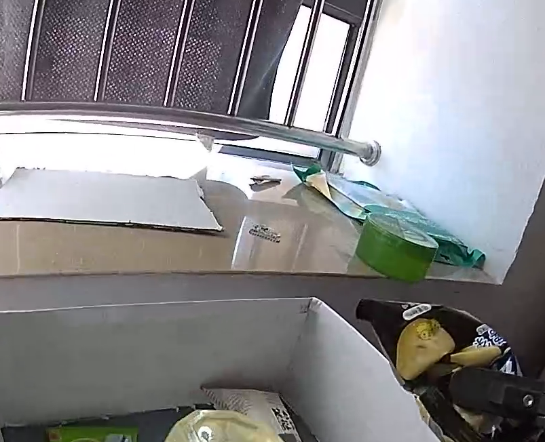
The spot at pixel x=403, y=55 sits 89.0cm from the camera.
A straight line from the spot at pixel x=91, y=411 to the spot at pixel x=389, y=224 would be 40.8cm long.
The distance separating the spot at pixel x=138, y=373 and the spot at pixel x=11, y=374 is roughly 10.4cm.
Measured in 3D, the distance from the spot at pixel x=167, y=252 to the spot at pixel x=67, y=161 is 34.1cm.
The spot at pixel x=138, y=373 appears at a camera distance of 30.7cm.
The camera sees the spot at pixel x=11, y=374 at a depth of 24.7cm.
